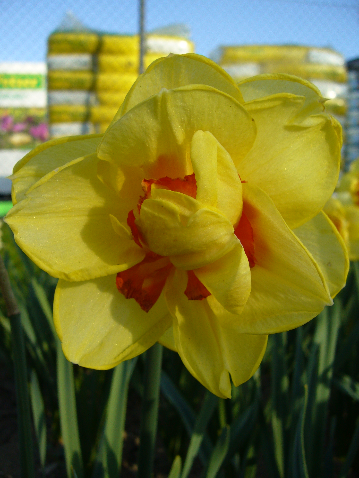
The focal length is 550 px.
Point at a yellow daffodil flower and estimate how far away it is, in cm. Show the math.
Location: (187, 221)
Endpoints: (55, 300), (340, 130)
Size in the image = sqrt((340 - 55)**2 + (300 - 130)**2) = 332 px
Physical size ~ 9.4 cm
Depth = focal length * physical size / size in the image = 550 * 9.4 / 332 = 15.6 cm
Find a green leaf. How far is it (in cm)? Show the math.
Location: (38, 416)
Endpoints: (32, 370), (43, 467)
Size in the image = sqrt((43 - 32)**2 + (467 - 370)**2) = 98 px
Physical size ~ 4.0 cm
Depth = focal length * physical size / size in the image = 550 * 4.0 / 98 = 22.4 cm
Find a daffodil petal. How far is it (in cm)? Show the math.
Location: (175, 130)
Endpoints: (97, 149), (248, 115)
Size in the image = sqrt((248 - 97)**2 + (149 - 115)**2) = 155 px
Physical size ~ 4.2 cm
Depth = focal length * physical size / size in the image = 550 * 4.2 / 155 = 14.9 cm
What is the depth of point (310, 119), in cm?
15.8
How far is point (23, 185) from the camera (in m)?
0.157
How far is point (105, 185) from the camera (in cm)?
16.1
